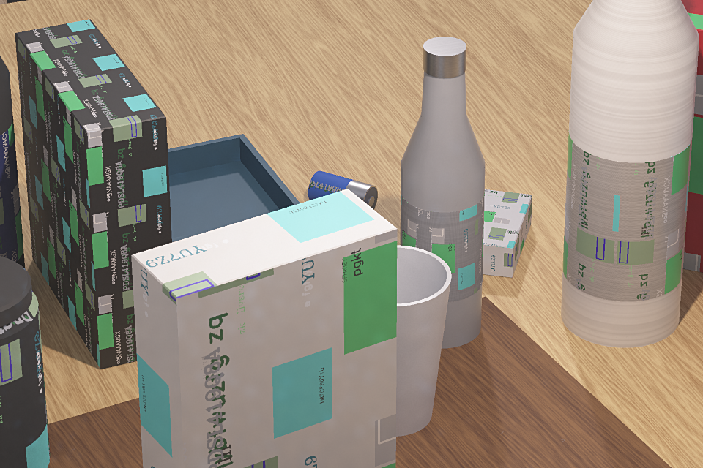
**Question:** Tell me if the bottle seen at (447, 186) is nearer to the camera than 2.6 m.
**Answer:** Yes

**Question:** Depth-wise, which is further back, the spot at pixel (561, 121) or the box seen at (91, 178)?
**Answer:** The spot at pixel (561, 121)

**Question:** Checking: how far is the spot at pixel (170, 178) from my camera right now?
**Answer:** Roughly 2.11 m

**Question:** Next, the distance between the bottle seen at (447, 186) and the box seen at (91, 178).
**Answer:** Roughly 0.25 m

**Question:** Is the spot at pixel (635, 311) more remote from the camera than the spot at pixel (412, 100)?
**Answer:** No

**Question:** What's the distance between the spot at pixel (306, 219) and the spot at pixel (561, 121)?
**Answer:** Roughly 0.63 m

